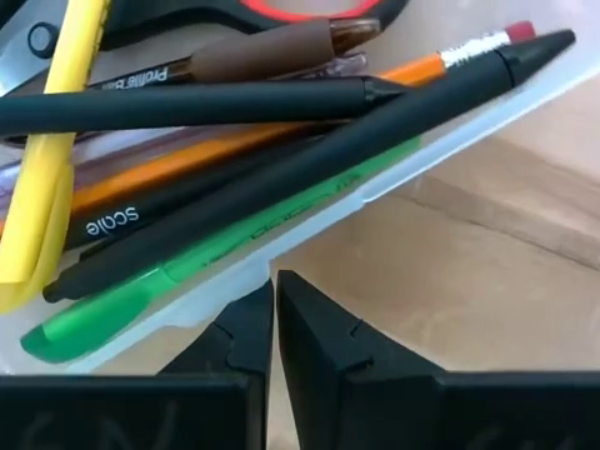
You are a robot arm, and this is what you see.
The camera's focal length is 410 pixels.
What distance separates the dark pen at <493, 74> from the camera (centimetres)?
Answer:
approximately 9.1 centimetres
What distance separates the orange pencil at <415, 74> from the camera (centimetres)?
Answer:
approximately 9.6 centimetres
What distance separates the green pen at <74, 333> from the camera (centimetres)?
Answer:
approximately 11.8 centimetres
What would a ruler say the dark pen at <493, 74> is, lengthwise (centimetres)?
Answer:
approximately 14.7 centimetres
